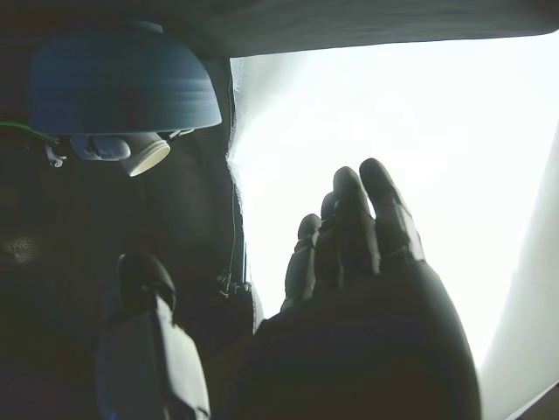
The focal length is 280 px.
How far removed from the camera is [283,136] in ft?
1.360

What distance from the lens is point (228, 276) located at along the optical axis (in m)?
0.571

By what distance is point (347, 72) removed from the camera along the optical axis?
0.303 m

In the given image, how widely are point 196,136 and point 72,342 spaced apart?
0.527 metres

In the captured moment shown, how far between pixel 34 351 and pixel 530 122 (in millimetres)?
890

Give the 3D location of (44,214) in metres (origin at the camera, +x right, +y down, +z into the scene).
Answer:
(-0.498, 0.003, 0.518)

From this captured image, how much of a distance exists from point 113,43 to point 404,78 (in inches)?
9.45

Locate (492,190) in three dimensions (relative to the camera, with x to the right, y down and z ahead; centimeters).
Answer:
(17.6, -2.1, 24.4)

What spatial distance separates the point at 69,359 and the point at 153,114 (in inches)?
27.44

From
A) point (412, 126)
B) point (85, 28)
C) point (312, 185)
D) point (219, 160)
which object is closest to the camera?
point (85, 28)

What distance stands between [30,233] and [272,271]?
0.482 m

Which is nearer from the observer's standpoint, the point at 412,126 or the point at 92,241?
the point at 412,126

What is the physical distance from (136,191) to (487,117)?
628 millimetres

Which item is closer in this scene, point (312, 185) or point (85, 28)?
point (85, 28)

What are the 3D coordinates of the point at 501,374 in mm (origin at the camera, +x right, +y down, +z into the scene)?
(225, 178, 290)

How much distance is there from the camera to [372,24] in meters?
0.176

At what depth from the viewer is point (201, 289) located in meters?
0.748

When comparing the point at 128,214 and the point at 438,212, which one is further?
the point at 128,214

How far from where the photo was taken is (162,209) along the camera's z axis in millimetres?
621

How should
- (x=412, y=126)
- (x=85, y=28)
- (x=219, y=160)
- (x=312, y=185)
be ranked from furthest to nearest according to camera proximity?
(x=219, y=160) → (x=312, y=185) → (x=412, y=126) → (x=85, y=28)

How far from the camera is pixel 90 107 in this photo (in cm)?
15.9

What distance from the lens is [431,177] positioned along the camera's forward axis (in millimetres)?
278

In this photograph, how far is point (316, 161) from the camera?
38.6cm
